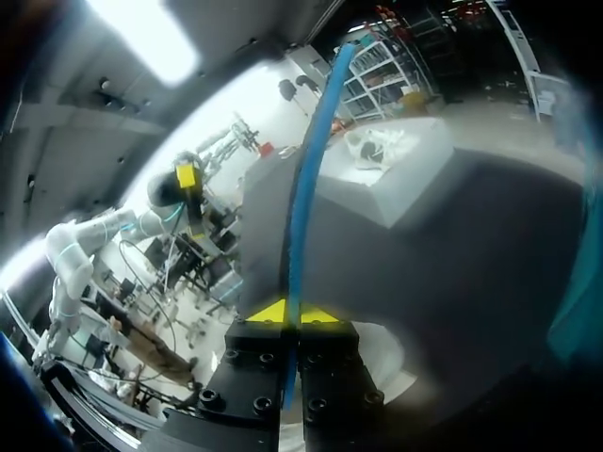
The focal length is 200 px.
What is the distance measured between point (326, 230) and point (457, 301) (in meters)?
0.35

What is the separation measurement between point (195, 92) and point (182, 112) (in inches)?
21.70

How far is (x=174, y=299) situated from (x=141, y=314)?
1.22m

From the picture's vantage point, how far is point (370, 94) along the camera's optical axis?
3.20 meters

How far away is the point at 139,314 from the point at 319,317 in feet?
17.07

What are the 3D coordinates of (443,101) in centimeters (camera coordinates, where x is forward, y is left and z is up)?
(202.4, -237.6, 204.0)

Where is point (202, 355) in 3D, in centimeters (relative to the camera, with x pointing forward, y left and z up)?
(164.2, 99.9, -136.5)

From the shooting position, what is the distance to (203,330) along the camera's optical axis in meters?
2.02

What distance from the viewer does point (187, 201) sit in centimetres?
32.8

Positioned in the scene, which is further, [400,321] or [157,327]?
[157,327]

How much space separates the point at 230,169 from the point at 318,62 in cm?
358.2

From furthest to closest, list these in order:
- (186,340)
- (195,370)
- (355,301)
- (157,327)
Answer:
1. (157,327)
2. (186,340)
3. (195,370)
4. (355,301)

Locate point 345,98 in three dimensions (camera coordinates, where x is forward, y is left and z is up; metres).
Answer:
(4.170, -1.270, 3.302)

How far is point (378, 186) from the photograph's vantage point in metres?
0.31

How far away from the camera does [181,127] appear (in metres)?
3.57

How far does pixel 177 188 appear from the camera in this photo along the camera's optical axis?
0.32 meters

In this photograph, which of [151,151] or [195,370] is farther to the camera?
[151,151]

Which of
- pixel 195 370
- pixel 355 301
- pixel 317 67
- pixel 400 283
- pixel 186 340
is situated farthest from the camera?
pixel 317 67

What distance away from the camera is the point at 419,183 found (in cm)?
33.8

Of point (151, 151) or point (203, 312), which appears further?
point (151, 151)

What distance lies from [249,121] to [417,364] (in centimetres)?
472.3

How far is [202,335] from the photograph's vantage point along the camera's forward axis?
1942 mm

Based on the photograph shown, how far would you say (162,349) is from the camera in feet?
4.45
